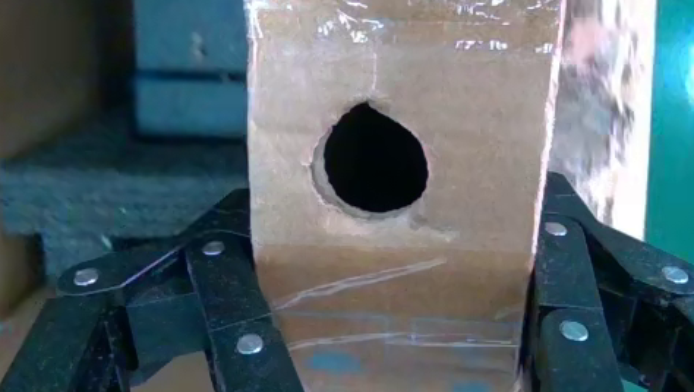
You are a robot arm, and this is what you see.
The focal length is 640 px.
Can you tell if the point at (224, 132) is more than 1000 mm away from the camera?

No

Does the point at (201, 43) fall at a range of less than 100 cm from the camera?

Yes

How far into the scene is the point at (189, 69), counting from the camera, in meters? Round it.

0.46 m

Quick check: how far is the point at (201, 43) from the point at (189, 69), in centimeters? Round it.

2 cm

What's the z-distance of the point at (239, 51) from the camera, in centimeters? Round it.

45 cm

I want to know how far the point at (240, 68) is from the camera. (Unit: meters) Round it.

0.46 m

